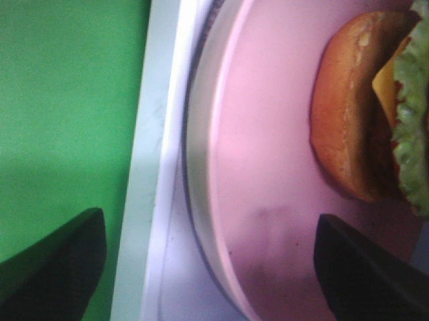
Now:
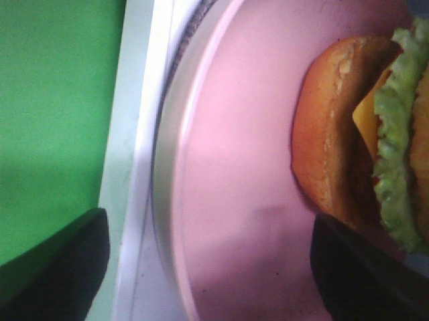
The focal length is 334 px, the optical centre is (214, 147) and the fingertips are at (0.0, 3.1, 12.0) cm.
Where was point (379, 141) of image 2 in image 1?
[399, 105]
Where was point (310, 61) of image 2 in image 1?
[329, 36]
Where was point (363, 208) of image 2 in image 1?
[380, 178]
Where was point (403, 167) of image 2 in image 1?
[421, 131]
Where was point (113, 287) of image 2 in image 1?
[145, 258]
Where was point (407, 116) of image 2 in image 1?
[426, 81]
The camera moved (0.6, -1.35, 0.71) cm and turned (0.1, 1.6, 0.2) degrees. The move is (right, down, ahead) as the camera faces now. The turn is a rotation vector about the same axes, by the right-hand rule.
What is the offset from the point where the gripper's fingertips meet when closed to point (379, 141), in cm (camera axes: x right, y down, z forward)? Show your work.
In image 1: (399, 105)
Lens distortion: small
Without the rotation = (399, 105) rotated by (-0.1, -1.6, -0.2) degrees = (387, 106)
Disparity in y = 106 - 141 = -35 px
Pixels from centre = 106 - 147 = -41 px
Depth = (focal length * move down - pixels from centre * move ahead) / disparity = (334 * (-1.35) - (-41) * 0.71) / (-35) = (-450.9 - (-29.11)) / (-35) = -421.79 / (-35) = 12.1 cm
Right of the camera = (x - centre x) * depth / focal length = (379 - 214) * 12.1 / 334 = 6.0 cm
Down from the camera = (y - centre y) * depth / focal length = (141 - 147) * 12.1 / 334 = -0.2 cm
From the fingertips = (right, down, depth) - fingertips = (6.0, -0.2, 12.1) - (0.0, 3.1, 12.0) = (6.0, -3.3, 0.1) cm
Is that point where the fingertips would close? no
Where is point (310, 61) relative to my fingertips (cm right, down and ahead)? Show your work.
In image 1: (329, 36)
Lens distortion: small
Without the rotation = (329, 36) rotated by (-0.1, -1.6, -0.2) degrees = (318, 37)
Disparity in y = 37 - 61 = -24 px
Pixels from centre = 37 - 147 = -110 px
Depth = (focal length * move down - pixels from centre * move ahead) / disparity = (334 * (-1.35) - (-110) * 0.71) / (-24) = (-450.9 - (-78.1)) / (-24) = -372.8 / (-24) = 15.5 cm
Right of the camera = (x - centre x) * depth / focal length = (310 - 214) * 15.5 / 334 = 4.5 cm
Down from the camera = (y - centre y) * depth / focal length = (61 - 147) * 15.5 / 334 = -4.0 cm
From the fingertips = (right, down, depth) - fingertips = (4.5, -4.0, 15.5) - (0.0, 3.1, 12.0) = (4.5, -7.1, 3.5) cm
Is that point where the fingertips would close? no
